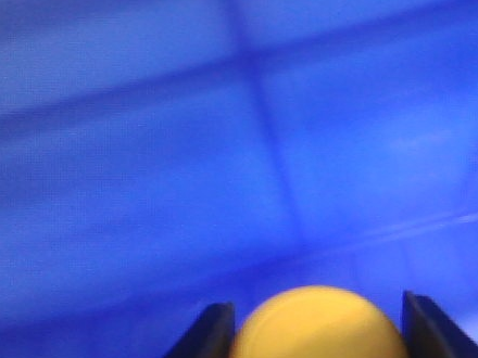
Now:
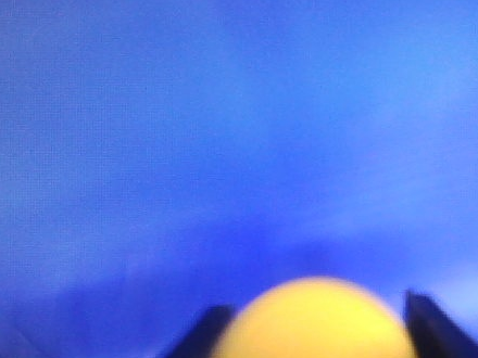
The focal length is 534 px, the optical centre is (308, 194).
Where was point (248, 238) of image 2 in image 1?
hidden
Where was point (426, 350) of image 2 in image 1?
on the gripper
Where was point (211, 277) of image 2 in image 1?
hidden
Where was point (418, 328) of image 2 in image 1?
on the gripper
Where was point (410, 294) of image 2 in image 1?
on the gripper
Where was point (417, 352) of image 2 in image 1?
on the gripper
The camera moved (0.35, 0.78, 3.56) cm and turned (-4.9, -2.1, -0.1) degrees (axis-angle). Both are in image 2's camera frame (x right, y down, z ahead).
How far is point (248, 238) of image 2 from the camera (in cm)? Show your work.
Match in image 1: hidden, so can't triangulate
Estimated depth ≈ 18.7 cm
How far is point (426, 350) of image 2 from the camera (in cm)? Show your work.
Match in image 1: it moves with the camera, so can't triangulate
Estimated depth ≈ 9.4 cm
